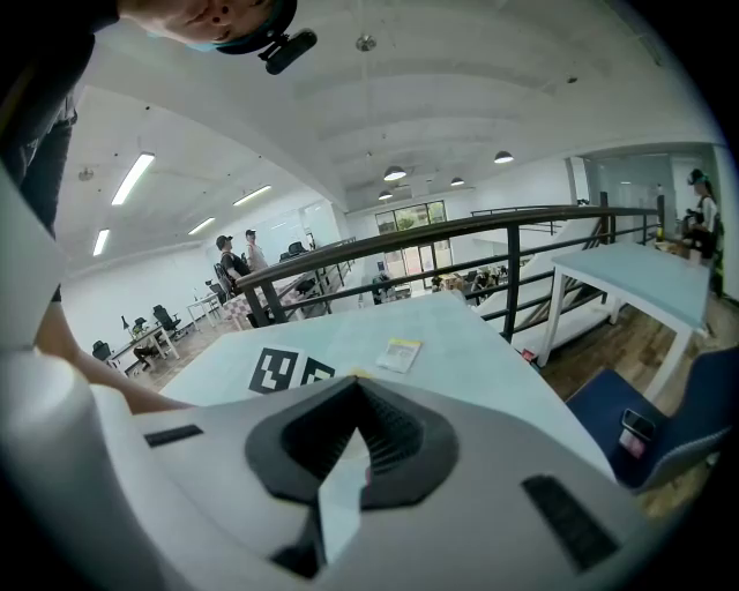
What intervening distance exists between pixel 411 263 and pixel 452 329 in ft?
19.37

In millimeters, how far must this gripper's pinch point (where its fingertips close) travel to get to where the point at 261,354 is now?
131

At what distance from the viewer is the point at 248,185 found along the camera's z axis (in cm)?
360.7

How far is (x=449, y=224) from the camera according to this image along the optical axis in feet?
2.36

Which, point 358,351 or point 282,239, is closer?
point 358,351

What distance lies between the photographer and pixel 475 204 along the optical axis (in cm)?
523.3

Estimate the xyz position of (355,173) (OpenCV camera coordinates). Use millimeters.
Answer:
(-174, -3577, 4575)

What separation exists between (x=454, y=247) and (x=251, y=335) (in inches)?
252.35

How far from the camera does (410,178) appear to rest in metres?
5.00

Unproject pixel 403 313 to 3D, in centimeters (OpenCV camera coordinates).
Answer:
(14.6, 6.5, 59.0)

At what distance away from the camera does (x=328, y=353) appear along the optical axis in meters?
0.49

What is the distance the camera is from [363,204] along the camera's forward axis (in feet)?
18.41

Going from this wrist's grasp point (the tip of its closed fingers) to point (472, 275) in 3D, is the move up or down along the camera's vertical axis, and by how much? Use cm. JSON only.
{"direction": "up", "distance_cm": 51.2}

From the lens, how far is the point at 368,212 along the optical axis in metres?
5.56

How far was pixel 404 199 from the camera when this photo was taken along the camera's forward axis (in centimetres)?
555.5

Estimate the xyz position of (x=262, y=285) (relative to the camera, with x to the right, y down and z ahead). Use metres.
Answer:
(-0.538, -0.048, 0.886)

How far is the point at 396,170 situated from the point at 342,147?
58.11 inches

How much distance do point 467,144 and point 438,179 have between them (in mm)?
1468

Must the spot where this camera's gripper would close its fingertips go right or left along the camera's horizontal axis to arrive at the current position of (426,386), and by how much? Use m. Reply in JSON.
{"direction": "right", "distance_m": 0.133}

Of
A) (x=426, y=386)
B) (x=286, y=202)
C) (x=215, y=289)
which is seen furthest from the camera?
(x=286, y=202)

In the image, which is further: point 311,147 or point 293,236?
point 293,236

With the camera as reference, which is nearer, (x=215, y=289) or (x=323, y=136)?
(x=323, y=136)

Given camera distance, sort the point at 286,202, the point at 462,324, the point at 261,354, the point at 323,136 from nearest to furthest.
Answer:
the point at 261,354, the point at 462,324, the point at 323,136, the point at 286,202

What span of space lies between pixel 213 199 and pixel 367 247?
5235mm

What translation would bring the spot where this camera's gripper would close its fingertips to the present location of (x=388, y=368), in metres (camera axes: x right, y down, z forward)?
(0.069, 0.115, 0.268)

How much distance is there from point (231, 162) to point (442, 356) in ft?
14.95

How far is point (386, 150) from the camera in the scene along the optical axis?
377.9 cm
